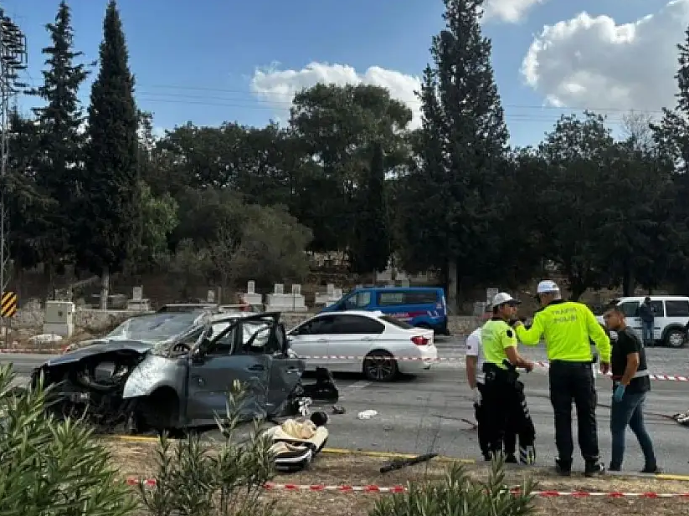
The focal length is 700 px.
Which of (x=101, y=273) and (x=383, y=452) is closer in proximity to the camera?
(x=383, y=452)

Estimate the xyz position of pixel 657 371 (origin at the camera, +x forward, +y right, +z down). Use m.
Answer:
(16.97, 7.73, 2.81)

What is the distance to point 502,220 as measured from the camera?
41307 millimetres

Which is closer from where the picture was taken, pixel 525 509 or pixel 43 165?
pixel 525 509

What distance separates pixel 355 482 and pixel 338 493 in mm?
410

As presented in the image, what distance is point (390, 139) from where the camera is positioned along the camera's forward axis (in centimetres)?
5953

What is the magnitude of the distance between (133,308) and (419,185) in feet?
57.9

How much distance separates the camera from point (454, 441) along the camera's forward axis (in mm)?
8569

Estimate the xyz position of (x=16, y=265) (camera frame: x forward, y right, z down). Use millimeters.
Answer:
(42014, -18988, 436)

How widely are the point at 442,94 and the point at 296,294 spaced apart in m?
15.8

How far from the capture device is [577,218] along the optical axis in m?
41.3

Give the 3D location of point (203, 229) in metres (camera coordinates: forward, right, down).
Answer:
(49.18, -9.72, -1.96)

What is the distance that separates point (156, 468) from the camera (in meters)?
6.34

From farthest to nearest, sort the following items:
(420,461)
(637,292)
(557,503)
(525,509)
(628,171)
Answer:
(637,292) → (628,171) → (420,461) → (557,503) → (525,509)

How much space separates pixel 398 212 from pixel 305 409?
3517cm

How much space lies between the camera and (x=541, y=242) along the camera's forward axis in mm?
44100

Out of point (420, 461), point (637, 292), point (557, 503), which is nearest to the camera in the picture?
point (557, 503)

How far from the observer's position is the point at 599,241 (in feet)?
125

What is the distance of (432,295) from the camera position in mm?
24892

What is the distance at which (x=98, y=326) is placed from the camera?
27.4m

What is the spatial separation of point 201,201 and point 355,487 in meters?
45.2

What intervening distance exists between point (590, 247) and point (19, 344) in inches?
1134

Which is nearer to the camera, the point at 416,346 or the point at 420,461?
the point at 420,461
